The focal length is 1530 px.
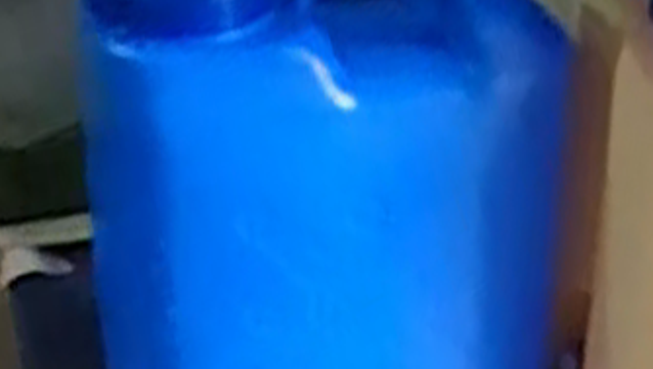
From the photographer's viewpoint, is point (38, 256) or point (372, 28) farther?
point (38, 256)

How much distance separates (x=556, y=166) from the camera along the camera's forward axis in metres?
1.104

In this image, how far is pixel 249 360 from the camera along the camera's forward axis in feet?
3.575

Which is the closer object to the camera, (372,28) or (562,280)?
(372,28)

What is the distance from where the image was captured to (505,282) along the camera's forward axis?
3.683ft

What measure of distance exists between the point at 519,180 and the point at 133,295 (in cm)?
28.5

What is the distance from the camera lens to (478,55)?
1035 millimetres

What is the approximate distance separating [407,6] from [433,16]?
2.1 centimetres

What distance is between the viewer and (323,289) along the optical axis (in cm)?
107.2

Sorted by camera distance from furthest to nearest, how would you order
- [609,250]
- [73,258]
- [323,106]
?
[73,258], [609,250], [323,106]

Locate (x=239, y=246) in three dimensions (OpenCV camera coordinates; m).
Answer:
(-0.058, 0.042, 1.030)

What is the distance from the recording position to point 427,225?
1.072 meters

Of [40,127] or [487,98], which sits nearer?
[487,98]

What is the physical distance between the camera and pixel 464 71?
1026mm

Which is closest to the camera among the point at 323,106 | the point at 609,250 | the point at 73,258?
the point at 323,106

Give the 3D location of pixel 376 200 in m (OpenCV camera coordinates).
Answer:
(0.034, 0.011, 1.046)

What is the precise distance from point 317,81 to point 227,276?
160 millimetres

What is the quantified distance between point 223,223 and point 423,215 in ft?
0.472

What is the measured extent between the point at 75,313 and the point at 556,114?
432 millimetres

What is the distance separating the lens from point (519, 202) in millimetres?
1100

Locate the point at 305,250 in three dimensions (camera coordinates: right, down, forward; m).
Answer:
(-0.014, 0.045, 1.044)

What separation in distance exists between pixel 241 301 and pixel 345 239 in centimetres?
8.3

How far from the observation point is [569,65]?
1064mm
